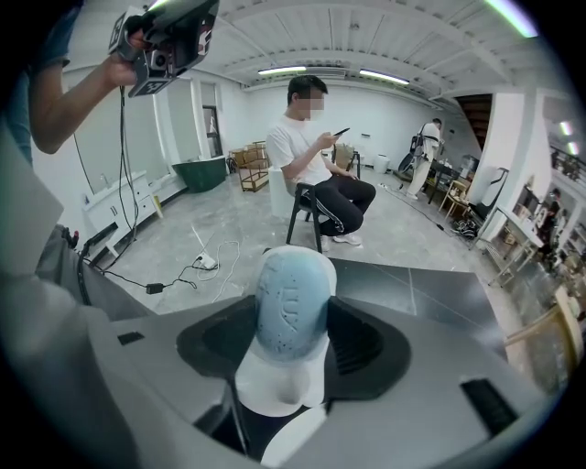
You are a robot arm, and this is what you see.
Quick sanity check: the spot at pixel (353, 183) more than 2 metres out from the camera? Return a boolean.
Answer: false
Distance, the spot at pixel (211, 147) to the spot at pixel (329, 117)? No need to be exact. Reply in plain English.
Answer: Roughly 3.8 metres in a straight line.
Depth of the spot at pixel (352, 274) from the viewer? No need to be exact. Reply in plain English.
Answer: The camera is 0.2 metres from the spot at pixel (352, 274).
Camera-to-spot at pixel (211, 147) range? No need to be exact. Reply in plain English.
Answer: I'd estimate 3.3 metres.
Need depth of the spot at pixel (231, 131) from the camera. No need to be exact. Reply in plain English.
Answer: The depth is 3.5 metres.
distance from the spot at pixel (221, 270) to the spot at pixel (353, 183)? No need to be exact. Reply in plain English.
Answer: approx 1.3 metres
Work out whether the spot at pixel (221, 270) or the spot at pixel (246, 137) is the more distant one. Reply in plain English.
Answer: That's the spot at pixel (246, 137).
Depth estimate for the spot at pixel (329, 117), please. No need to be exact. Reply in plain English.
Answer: Close to 3.6 metres.
